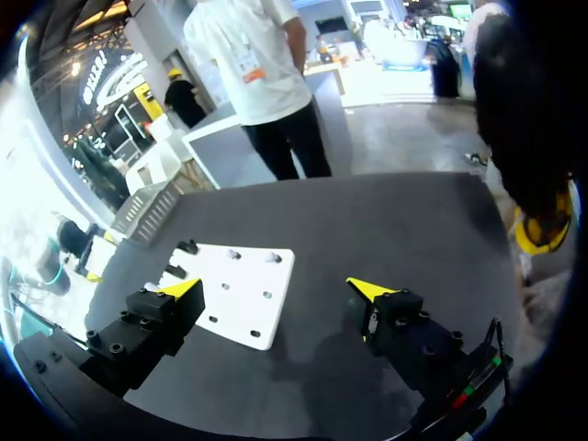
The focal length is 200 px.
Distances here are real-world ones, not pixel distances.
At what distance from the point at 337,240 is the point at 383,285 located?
0.102 m

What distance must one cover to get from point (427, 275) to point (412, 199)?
13.6 cm

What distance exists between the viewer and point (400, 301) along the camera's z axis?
0.219 ft

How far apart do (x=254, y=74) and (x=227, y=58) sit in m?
0.141

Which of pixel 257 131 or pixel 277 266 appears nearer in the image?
pixel 277 266

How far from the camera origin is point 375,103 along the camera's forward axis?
2.166 metres

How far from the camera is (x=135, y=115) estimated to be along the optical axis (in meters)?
3.199

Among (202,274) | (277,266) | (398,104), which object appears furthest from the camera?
(398,104)

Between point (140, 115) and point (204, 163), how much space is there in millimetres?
3706

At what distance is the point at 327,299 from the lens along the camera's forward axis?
0.779 feet

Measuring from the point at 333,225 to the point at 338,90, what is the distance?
1494mm

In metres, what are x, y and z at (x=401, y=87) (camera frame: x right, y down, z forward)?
(1.791, -1.906, 2.047)

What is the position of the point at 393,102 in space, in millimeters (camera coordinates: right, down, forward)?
(1542, -1558, 2051)

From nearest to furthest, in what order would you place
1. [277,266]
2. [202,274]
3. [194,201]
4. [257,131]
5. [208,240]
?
[277,266] < [202,274] < [208,240] < [194,201] < [257,131]

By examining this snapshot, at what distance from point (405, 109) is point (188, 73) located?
10.896ft

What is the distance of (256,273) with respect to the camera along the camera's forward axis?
0.300 meters

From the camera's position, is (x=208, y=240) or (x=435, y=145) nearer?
(x=208, y=240)

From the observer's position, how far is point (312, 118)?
79.9 centimetres

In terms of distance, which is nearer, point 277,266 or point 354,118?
point 277,266

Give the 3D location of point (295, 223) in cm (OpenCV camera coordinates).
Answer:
(2.3, 1.6, 34.6)

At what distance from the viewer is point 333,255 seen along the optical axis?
10.90 inches

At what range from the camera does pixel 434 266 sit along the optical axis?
196 mm

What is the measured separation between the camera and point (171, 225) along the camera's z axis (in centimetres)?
50.9
